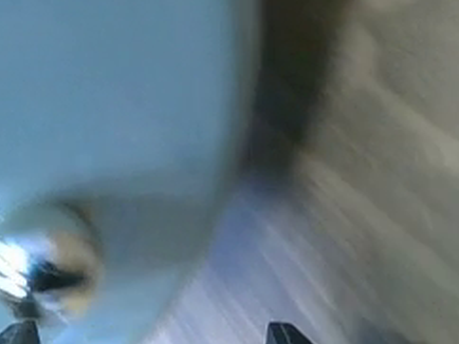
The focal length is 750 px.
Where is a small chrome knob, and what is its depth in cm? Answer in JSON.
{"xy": [42, 263], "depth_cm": 13.3}
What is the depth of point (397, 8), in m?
0.127
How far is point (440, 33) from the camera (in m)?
0.117
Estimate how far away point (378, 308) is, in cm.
14.2
